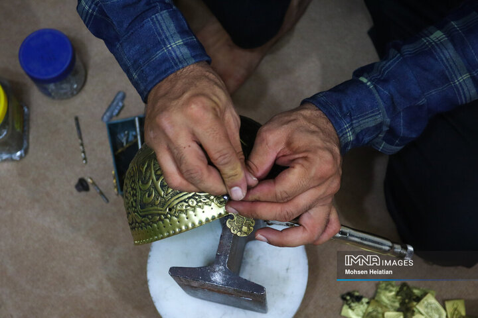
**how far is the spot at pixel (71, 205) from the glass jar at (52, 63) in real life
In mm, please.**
184 mm

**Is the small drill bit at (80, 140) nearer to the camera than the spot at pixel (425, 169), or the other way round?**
The spot at pixel (425, 169)

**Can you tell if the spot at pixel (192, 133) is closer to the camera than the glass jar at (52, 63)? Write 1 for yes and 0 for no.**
1

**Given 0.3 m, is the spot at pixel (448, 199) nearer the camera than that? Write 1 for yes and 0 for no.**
0

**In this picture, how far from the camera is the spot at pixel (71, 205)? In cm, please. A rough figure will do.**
86 cm

